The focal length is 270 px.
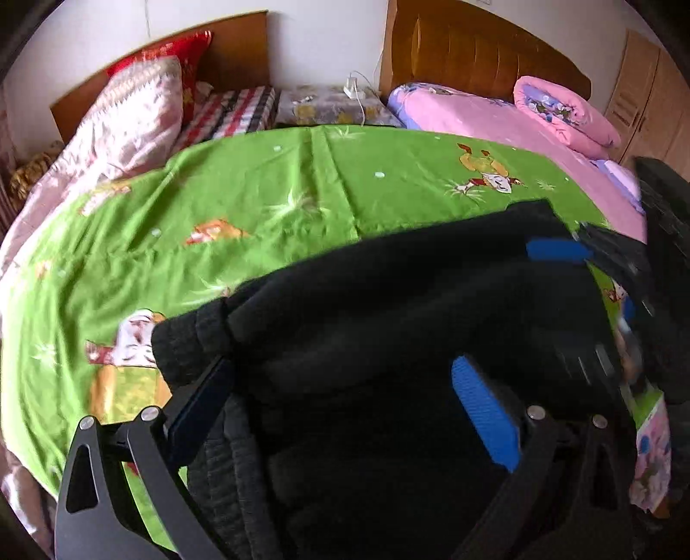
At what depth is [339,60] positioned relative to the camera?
106.1 centimetres

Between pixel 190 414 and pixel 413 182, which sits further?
pixel 413 182

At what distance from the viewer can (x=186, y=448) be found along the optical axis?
0.062 meters

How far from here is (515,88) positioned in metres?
1.033

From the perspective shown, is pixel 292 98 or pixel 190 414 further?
pixel 292 98

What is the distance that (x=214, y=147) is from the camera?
0.351m

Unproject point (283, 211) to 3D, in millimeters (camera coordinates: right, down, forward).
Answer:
(-62, -74, 261)

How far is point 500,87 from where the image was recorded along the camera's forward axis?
3.494 ft

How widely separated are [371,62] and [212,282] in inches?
60.25

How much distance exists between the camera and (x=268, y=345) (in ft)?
0.390

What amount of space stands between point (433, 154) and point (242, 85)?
50.68 inches

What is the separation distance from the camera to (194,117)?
0.838 metres

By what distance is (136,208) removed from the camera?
25.2cm

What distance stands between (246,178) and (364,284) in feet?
0.830

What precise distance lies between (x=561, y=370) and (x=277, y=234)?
0.806ft

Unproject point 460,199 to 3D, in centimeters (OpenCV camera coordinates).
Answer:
(14.4, -10.5, 29.8)

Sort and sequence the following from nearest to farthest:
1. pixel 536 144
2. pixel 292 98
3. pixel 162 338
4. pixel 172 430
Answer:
pixel 172 430, pixel 162 338, pixel 536 144, pixel 292 98

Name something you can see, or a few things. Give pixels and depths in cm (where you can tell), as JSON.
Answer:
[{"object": "pink bedding", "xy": [496, 120], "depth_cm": 84.3}, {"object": "ribbed band", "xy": [186, 345]}]
